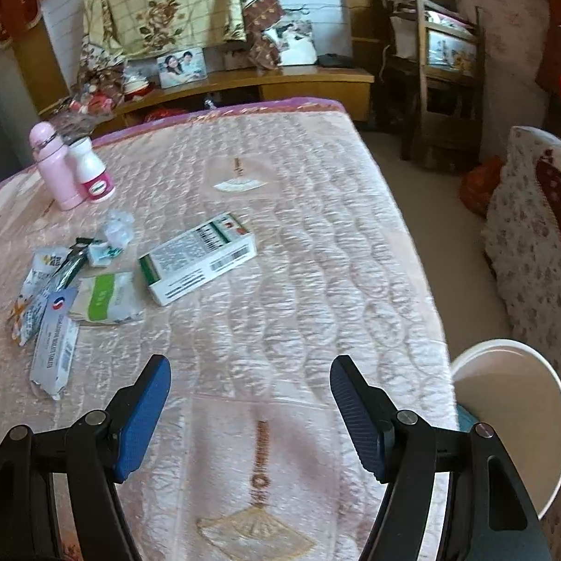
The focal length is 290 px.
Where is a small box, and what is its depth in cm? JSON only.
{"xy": [221, 244], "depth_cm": 25.3}
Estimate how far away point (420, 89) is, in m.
0.818
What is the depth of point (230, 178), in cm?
37.8
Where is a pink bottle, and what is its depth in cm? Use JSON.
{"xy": [48, 149], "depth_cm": 33.7}
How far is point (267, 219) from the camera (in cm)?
30.8
